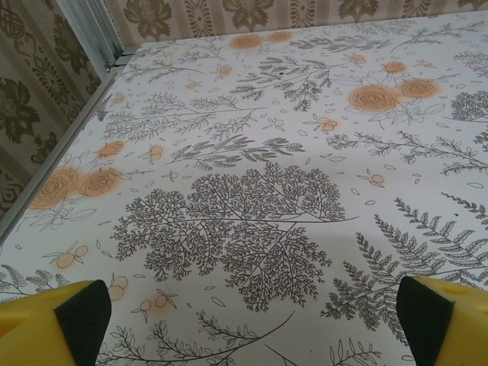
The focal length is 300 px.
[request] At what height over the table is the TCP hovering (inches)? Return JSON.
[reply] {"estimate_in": 2.8}
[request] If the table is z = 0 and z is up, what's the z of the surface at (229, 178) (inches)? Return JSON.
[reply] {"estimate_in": 0.0}
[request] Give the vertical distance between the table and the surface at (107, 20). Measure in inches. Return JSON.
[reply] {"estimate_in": 0.9}
